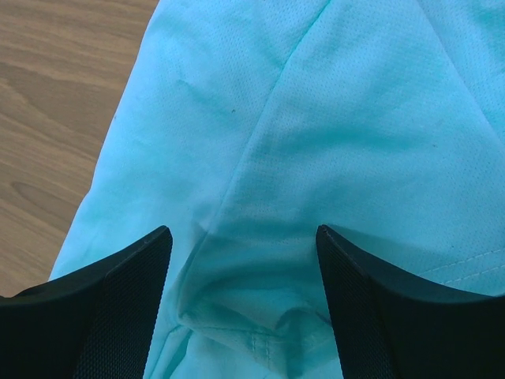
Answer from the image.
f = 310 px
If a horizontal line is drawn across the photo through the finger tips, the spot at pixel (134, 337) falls below it.
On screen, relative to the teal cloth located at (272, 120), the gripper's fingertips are lower.
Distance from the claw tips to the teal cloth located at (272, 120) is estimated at 5.6cm.
